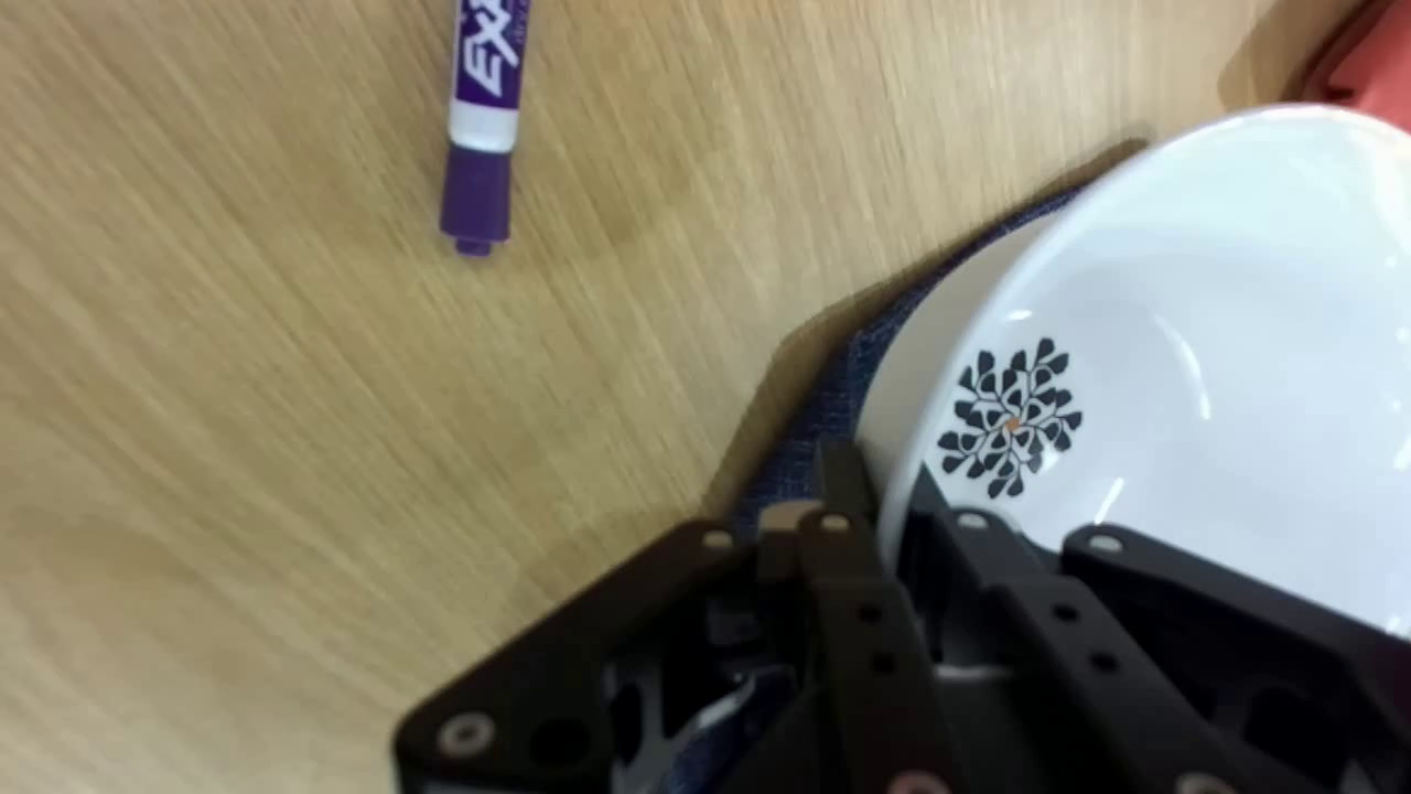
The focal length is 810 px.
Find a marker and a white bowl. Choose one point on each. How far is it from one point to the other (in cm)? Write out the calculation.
Marker: at (482, 191), depth ≈ 21.1 cm
White bowl: at (1187, 332), depth ≈ 19.4 cm
Difference across the image ≈ 17.8 cm
Depth difference = 21.1 − 19.4 = 1.7 cm
Total distance = √(difference across the image² + depth difference²) = √(17.8² + 1.7²) = 17.9 cm
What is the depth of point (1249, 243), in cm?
17.2
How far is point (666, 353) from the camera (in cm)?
27.1
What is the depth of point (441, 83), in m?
0.208
